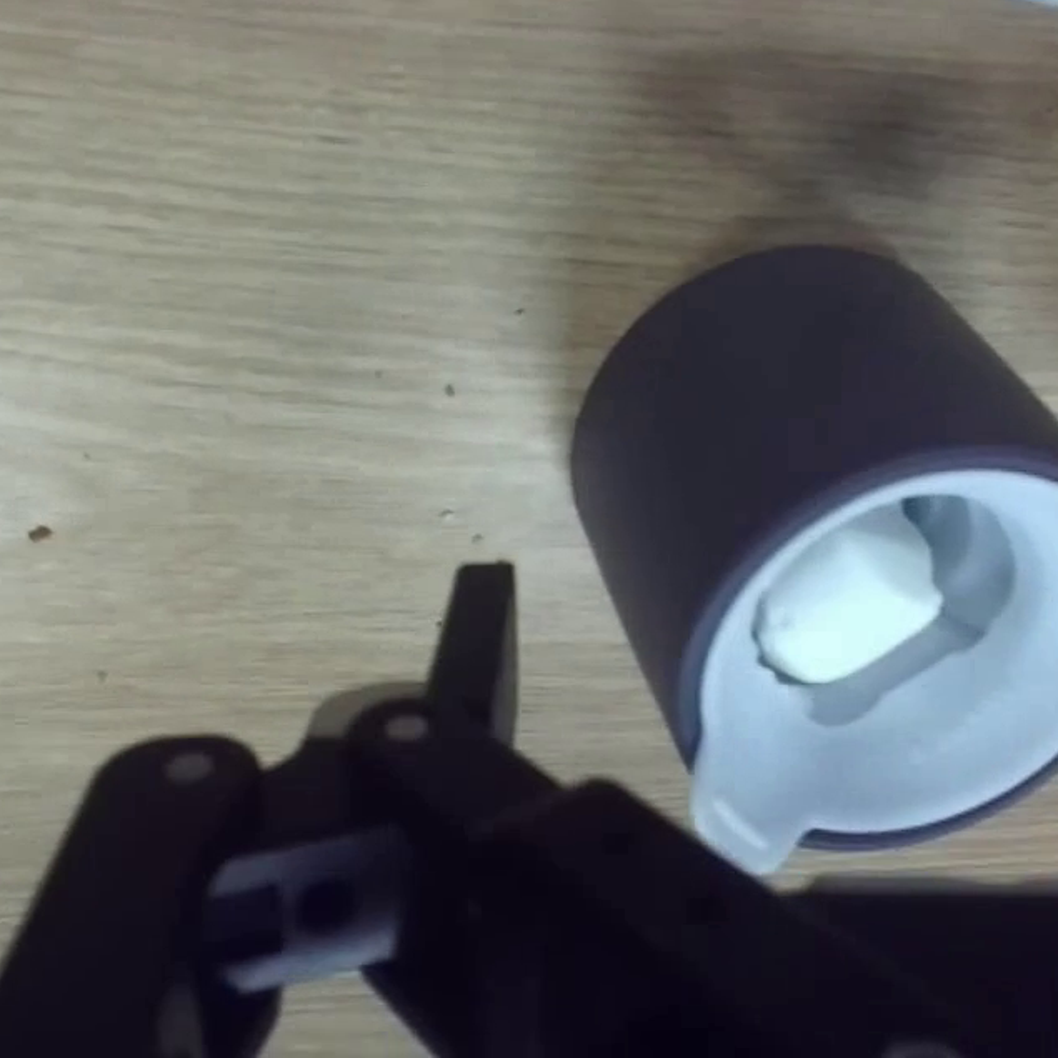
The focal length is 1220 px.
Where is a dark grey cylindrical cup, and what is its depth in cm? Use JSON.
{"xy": [802, 385], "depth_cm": 19.9}
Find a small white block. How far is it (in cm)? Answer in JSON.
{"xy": [853, 593], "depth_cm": 20.5}
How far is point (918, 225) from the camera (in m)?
0.255
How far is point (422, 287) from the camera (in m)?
0.240
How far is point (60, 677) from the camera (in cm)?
26.8
